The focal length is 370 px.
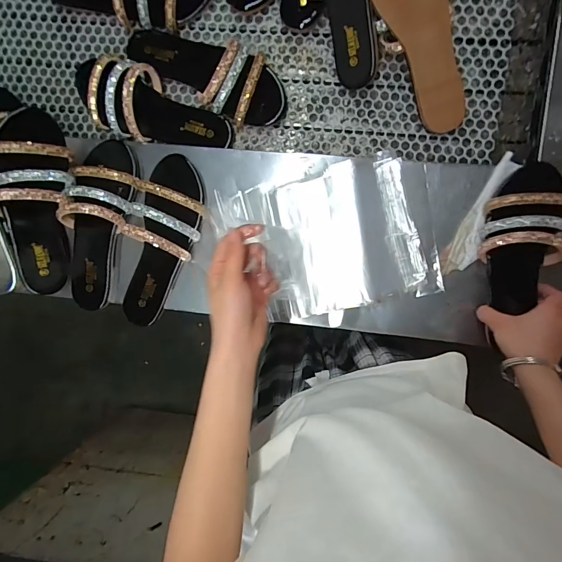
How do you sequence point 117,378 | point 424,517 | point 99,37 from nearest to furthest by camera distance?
point 424,517 < point 99,37 < point 117,378

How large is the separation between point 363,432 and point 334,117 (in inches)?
16.93

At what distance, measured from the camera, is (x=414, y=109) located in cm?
52.0

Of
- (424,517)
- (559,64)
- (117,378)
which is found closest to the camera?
(424,517)

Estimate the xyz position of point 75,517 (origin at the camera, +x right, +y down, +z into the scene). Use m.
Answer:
(-0.473, 0.545, 0.847)

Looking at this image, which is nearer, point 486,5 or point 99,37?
point 486,5

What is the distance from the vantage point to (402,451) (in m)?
0.28

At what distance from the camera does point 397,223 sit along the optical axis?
509 millimetres

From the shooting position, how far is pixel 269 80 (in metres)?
0.53

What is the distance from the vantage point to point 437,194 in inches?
19.67

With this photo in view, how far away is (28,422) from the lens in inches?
51.39

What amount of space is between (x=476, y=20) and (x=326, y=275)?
40.0 centimetres

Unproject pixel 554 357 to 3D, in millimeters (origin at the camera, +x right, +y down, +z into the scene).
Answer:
(307, 85, 411)

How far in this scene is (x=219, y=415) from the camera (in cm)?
33.7

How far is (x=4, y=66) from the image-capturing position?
0.57 meters

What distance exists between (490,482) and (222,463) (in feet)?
0.69

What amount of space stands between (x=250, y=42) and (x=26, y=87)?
35.1 centimetres

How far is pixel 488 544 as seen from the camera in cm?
19.4

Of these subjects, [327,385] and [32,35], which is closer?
[327,385]

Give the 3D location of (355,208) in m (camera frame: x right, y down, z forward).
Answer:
(0.104, -0.102, 0.513)

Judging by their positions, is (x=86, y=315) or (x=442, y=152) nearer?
(x=442, y=152)

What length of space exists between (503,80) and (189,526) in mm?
643

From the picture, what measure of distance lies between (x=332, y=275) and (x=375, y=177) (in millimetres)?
148
